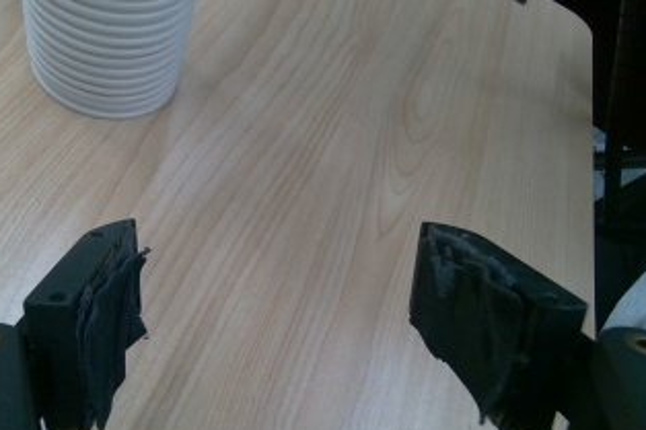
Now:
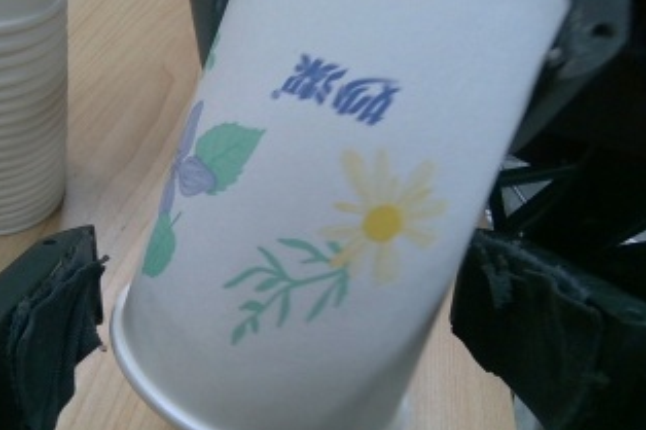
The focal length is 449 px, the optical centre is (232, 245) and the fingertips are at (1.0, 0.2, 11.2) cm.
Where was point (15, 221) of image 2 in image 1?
[132, 105]
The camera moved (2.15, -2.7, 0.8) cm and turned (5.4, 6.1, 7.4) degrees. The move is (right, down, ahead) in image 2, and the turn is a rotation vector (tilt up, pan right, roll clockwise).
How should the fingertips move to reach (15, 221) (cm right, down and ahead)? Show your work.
Match in image 1: (132, 105)
Lens distortion: small
Corrected for the turn = (132, 105) rotated by (-5.4, -6.1, -7.4) degrees = (69, 164)
Shift in y = 164 - 221 = -57 px
Pixels from centre = 164 - 245 = -81 px
Depth = (focal length * move down - pixels from centre * move ahead) / shift = (449 * (-2.7) - (-81) * 0.8) / (-57) = (-1212.3 - (-64.8)) / (-57) = -1147.5 / (-57) = 20.1 cm
Right of the camera = (x - centre x) * depth / focal length = (15 - 232) * 20.1 / 449 = -9.7 cm
Down from the camera = (y - centre y) * depth / focal length = (221 - 245) * 20.1 / 449 = -1.1 cm
Offset = (right, down, depth) - fingertips = (-9.7, -1.1, 20.1) - (1.0, 0.2, 11.2) = (-10.7, -1.3, 8.9) cm
Is that point where the fingertips would close? no
